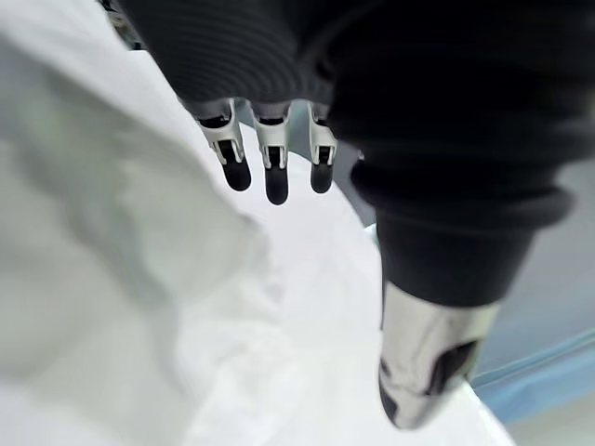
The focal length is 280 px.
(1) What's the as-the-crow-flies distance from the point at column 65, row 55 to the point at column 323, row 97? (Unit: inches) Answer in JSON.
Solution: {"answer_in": 6.7}
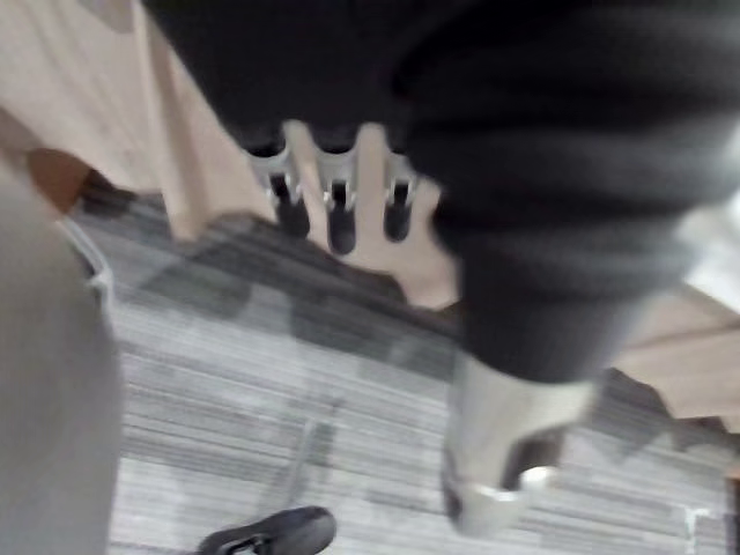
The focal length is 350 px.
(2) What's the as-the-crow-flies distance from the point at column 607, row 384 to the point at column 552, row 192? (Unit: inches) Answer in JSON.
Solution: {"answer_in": 39.5}
